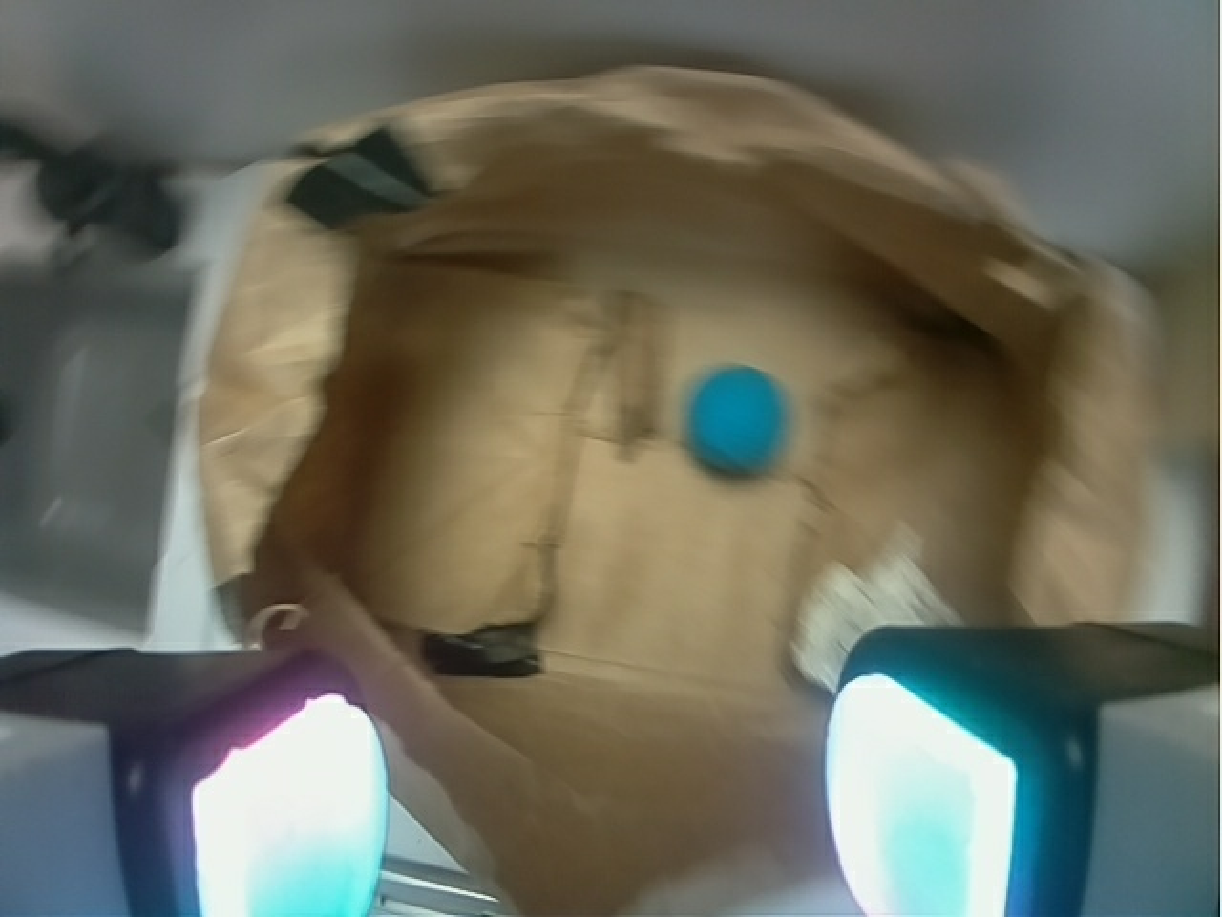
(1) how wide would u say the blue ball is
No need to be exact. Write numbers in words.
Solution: four centimetres
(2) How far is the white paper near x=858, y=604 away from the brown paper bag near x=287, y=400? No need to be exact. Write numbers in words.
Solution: twenty-two centimetres
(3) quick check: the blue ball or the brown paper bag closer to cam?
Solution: the brown paper bag
